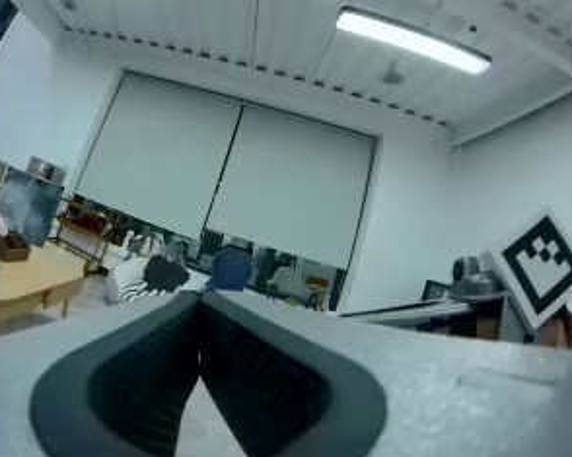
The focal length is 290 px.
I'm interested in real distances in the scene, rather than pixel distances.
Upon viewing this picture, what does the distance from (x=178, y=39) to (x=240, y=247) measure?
2.636 m

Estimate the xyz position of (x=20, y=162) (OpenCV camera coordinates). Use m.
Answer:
(-3.448, -0.681, 2.752)

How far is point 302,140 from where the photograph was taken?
11.991ft

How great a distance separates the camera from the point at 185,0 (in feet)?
6.851

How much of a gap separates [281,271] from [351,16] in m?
2.778

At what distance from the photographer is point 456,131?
364.6 cm

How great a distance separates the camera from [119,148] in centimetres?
321.6

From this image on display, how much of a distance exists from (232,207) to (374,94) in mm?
2175

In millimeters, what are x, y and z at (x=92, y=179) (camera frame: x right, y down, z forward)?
(-2442, -522, 3154)

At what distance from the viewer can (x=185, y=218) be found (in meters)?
3.393

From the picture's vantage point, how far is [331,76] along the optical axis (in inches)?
122.49

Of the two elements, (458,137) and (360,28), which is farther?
(458,137)

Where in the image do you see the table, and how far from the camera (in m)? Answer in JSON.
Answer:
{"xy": [12, 282], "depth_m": 0.972}

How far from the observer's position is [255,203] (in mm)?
3554

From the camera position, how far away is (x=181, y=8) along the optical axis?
7.225ft

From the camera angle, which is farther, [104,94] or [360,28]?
[104,94]

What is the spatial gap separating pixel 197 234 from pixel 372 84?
8.766 ft

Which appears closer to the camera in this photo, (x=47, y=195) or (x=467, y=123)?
(x=47, y=195)
